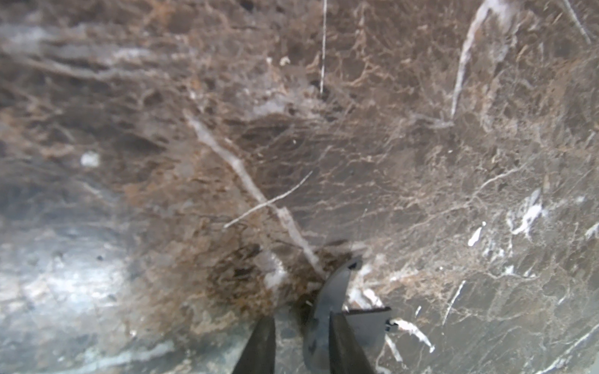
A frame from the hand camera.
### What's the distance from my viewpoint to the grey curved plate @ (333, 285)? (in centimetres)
Approximately 10.5 cm.

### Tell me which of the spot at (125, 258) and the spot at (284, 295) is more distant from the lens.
That would be the spot at (284, 295).

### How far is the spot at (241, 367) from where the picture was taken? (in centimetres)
Roughly 6.8 cm.

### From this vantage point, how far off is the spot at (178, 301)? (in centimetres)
That's 8.6 cm.

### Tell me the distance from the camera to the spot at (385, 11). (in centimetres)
Somewhere near 8.7 cm.

